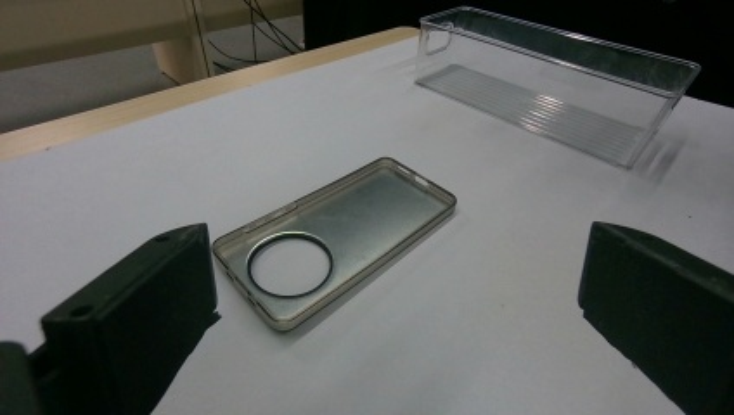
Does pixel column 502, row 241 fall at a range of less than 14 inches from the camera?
yes
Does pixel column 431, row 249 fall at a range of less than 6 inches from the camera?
no
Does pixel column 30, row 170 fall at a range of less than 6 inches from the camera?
no
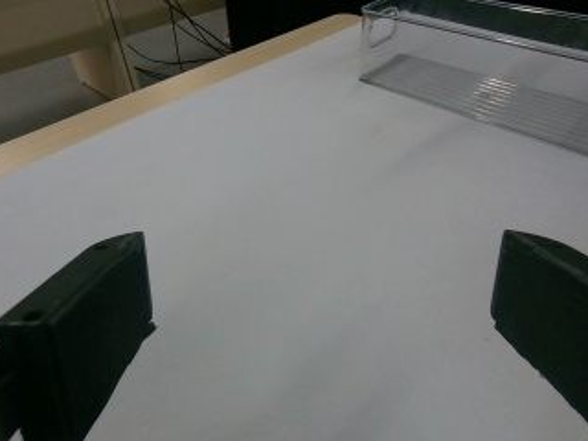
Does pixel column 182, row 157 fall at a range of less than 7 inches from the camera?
no
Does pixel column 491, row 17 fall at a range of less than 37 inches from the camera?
yes
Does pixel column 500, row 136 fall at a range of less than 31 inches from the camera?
yes
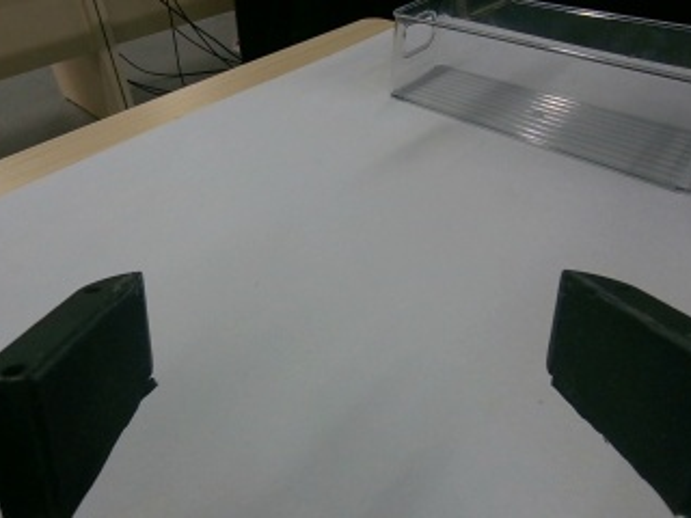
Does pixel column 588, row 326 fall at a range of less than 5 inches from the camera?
yes
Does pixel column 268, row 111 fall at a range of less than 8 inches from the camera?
no
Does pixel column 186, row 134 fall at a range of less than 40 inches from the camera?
yes
